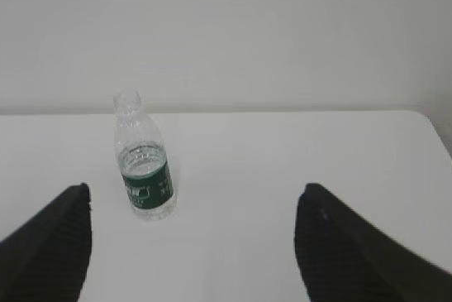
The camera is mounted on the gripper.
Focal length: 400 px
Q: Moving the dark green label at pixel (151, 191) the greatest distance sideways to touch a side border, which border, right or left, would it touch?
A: right
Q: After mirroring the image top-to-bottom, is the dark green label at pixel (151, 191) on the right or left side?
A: left
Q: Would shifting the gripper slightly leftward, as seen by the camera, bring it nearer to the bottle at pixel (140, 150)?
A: yes
